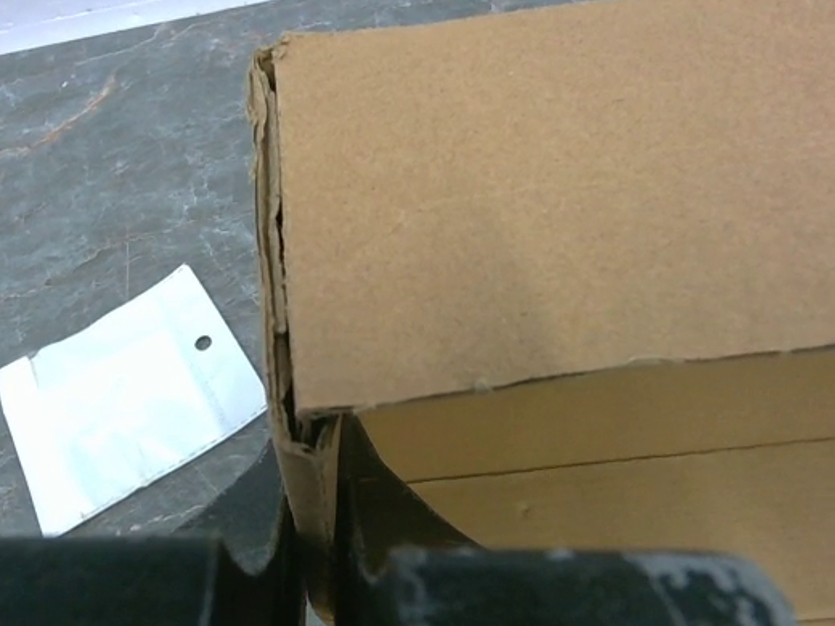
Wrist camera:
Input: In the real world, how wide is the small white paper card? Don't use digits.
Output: eleven centimetres
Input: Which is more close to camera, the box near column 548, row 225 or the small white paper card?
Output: the box
